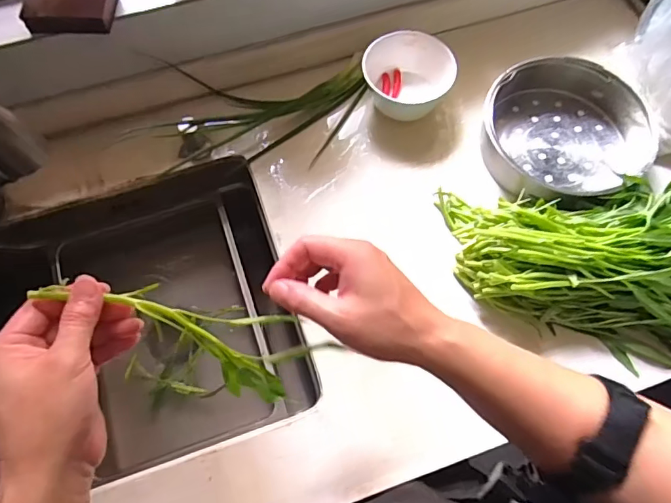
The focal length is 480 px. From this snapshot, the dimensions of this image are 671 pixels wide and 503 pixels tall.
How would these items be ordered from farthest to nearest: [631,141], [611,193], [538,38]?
[538,38], [631,141], [611,193]

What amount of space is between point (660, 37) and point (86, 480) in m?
0.789

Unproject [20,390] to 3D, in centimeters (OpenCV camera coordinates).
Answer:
(-18.5, 8.2, 28.4)

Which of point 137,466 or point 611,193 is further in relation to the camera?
point 137,466

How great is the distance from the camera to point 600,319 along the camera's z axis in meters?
0.579

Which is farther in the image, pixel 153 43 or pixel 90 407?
pixel 153 43

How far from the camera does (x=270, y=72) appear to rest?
0.740 m

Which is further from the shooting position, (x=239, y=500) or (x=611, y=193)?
(x=611, y=193)

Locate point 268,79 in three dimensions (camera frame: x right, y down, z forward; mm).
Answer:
(-102, -261, 735)

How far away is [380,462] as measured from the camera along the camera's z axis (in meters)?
0.531

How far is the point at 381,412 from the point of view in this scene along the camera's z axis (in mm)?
548

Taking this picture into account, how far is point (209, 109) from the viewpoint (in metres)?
0.697

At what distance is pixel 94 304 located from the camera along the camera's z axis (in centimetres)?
32.7

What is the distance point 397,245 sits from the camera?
63.7 centimetres

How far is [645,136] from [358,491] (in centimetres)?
57.6

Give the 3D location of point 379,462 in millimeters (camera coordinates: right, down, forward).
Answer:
(49, 232, 531)

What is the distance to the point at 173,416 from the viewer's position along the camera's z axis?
0.682 meters

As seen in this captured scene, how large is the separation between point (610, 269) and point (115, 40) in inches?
26.32

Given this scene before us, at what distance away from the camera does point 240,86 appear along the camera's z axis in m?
0.720

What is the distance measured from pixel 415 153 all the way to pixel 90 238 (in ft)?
1.693

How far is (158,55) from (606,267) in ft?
2.088

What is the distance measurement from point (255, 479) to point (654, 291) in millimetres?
479

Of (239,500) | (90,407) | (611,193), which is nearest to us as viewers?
(90,407)
